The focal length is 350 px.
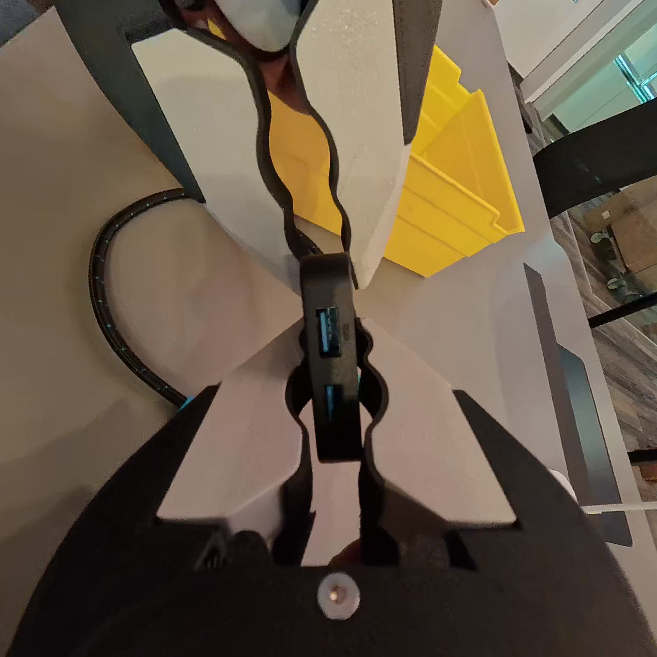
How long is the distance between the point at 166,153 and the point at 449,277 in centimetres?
35.4

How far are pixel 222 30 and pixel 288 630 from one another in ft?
0.55

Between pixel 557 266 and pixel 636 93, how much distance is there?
5672mm

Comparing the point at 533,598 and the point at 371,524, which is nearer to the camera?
the point at 533,598

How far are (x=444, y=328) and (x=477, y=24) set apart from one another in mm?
1202

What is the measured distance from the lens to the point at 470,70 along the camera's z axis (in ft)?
2.78

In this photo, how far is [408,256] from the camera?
0.35m

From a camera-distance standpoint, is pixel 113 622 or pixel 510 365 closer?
pixel 113 622

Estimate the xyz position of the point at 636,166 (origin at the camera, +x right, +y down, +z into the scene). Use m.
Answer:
(0.777, -0.403, 0.896)

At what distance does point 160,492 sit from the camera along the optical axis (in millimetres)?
66

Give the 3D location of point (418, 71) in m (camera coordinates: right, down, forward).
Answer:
(0.025, -0.069, 0.101)

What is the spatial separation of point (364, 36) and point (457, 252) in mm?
265

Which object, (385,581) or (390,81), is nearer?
(385,581)

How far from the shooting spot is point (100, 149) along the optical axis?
0.777 ft

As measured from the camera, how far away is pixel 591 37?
12.680ft

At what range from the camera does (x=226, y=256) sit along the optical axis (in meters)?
0.26

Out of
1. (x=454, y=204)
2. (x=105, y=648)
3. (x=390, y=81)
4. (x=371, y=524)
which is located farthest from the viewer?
(x=454, y=204)

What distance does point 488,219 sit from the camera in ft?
0.96

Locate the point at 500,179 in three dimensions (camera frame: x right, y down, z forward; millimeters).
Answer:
(164, -139, 340)

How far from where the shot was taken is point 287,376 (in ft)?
0.32

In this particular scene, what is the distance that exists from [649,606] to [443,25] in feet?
3.73

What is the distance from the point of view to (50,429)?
16.0cm

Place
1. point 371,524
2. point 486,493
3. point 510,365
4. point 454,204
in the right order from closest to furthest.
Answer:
point 486,493
point 371,524
point 454,204
point 510,365
